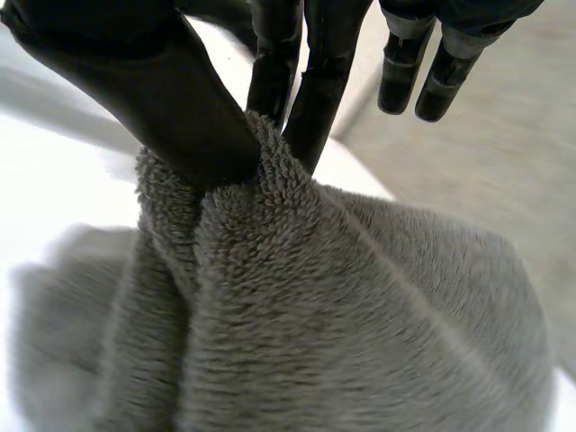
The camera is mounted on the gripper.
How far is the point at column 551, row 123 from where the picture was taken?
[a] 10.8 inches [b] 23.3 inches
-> b
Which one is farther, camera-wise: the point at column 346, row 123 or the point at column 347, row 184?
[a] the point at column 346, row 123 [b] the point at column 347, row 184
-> a
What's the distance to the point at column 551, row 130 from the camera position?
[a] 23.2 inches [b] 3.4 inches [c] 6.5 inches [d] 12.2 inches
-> a
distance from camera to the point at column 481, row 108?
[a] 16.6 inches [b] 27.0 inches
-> b
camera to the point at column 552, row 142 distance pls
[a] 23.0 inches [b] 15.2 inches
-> a
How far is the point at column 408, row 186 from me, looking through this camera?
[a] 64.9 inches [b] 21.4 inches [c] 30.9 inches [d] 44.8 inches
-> c
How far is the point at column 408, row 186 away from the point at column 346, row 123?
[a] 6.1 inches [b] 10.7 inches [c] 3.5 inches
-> b
